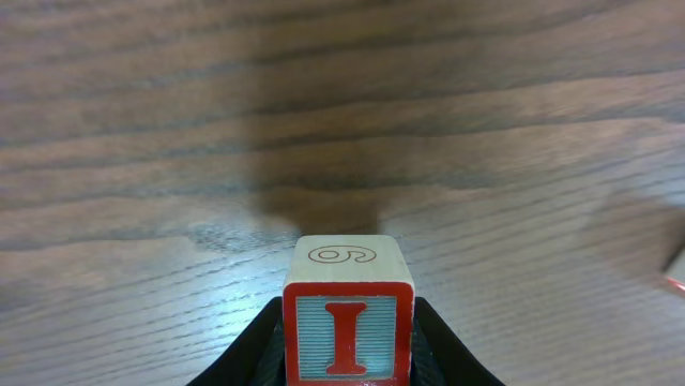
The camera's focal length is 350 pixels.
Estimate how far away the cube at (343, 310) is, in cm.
8.2
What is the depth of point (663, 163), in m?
0.13
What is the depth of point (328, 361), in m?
0.08
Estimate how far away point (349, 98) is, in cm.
11.8
